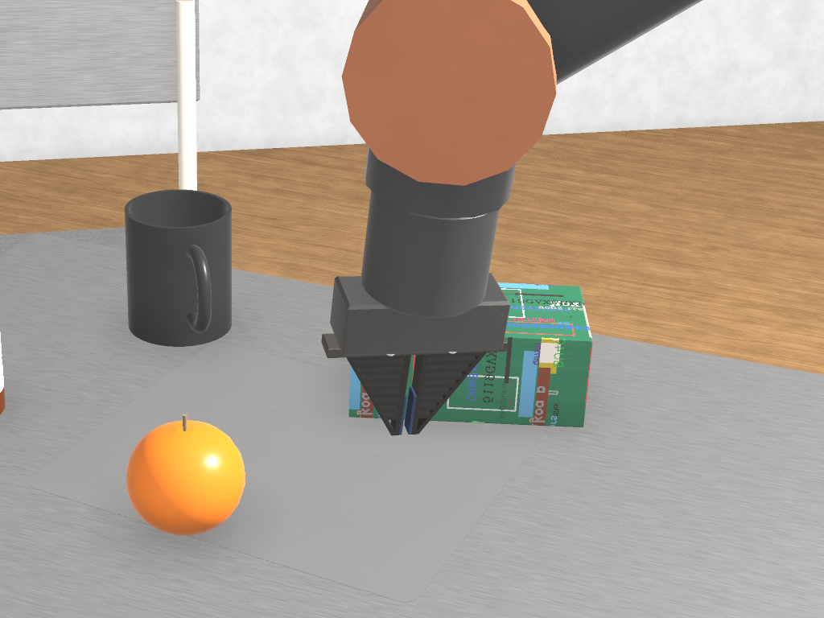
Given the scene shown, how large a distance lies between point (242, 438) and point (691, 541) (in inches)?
11.83

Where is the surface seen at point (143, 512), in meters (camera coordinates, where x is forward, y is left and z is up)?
(0.891, 0.156, -0.119)

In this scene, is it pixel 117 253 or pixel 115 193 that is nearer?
pixel 117 253

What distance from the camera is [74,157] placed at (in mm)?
3993

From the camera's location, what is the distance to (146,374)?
3.591 feet

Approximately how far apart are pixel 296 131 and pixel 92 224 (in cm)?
74.9

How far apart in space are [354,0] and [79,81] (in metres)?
1.857

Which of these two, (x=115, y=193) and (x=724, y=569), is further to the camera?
(x=115, y=193)

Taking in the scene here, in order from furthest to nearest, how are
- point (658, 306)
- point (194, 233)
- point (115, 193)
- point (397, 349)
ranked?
1. point (115, 193)
2. point (658, 306)
3. point (194, 233)
4. point (397, 349)

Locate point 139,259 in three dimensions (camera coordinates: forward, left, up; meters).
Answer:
(1.115, 0.198, 0.036)

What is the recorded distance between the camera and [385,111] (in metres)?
0.699

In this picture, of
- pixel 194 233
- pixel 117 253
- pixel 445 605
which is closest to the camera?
pixel 445 605

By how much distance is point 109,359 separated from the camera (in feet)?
3.652

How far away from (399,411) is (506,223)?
2.912 meters

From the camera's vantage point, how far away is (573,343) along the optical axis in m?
1.026

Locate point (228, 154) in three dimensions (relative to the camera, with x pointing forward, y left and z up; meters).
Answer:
(4.079, 0.487, 0.412)

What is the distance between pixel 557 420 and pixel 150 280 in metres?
0.313

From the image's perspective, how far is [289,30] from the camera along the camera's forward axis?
4011 millimetres

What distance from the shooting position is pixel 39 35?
221.9cm

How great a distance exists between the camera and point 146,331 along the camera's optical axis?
1.136m

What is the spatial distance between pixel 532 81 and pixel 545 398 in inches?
15.54

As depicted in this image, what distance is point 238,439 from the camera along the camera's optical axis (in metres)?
1.017

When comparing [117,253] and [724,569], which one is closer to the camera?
[724,569]
